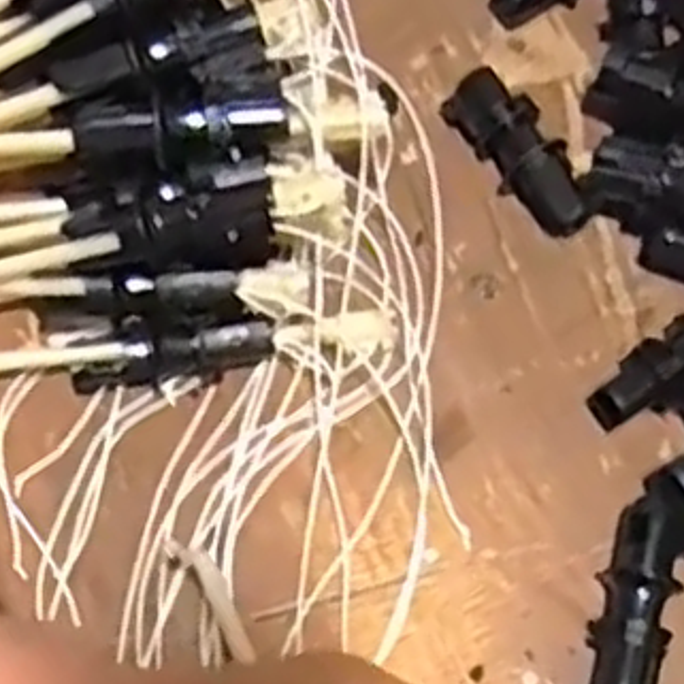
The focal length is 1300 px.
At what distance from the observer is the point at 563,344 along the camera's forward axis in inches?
17.81

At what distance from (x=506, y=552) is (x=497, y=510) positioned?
1.5 centimetres

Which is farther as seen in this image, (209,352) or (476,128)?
(476,128)

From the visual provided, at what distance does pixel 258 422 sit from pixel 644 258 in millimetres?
146

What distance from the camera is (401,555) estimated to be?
419 millimetres

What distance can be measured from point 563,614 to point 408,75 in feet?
0.667

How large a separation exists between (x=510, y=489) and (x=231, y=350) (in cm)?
10.3

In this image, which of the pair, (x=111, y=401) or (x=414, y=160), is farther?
(x=414, y=160)

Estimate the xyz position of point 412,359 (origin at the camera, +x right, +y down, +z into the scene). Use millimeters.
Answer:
(24, 6, 444)

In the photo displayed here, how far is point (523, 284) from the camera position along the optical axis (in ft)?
1.509

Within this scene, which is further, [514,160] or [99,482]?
[514,160]

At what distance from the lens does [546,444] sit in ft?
1.431

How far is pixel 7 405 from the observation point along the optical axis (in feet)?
1.400

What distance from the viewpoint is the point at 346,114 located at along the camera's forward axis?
41.6 centimetres

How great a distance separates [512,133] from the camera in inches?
17.89

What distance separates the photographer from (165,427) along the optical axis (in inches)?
16.75

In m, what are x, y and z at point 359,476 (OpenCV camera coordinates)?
(0.006, 0.045, 0.429)

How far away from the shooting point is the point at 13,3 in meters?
0.453

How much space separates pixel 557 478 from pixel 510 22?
0.577 feet

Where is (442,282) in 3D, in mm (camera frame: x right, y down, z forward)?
(35, -20, 455)

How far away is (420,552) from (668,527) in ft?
0.258
